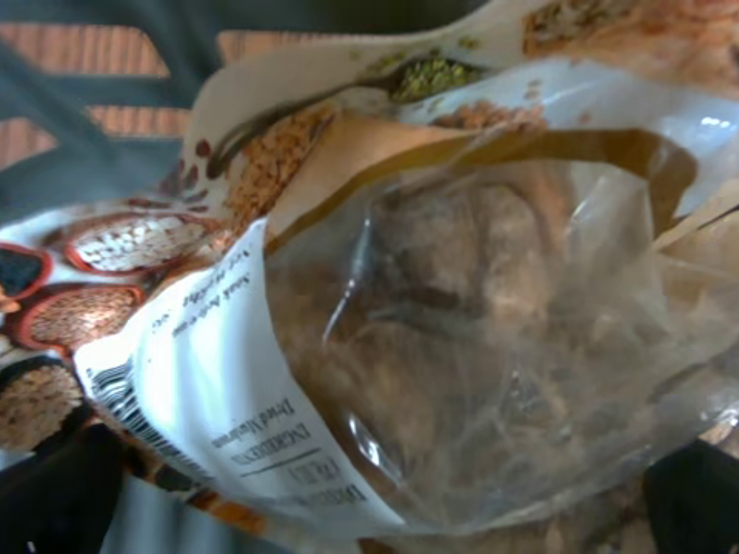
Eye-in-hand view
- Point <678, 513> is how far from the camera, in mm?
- The z-distance from the camera to point <678, 513> is 77 mm.
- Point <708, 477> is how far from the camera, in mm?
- The z-distance from the camera to point <708, 477> is 72 mm.
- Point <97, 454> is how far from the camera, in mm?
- The z-distance from the camera to point <97, 454> is 89 mm.
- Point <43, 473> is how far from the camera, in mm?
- The z-distance from the camera to point <43, 473> is 76 mm.
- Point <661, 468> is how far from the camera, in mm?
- The z-distance from the camera to point <661, 468> is 82 mm.
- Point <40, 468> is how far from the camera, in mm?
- The z-distance from the camera to point <40, 468> is 76 mm.
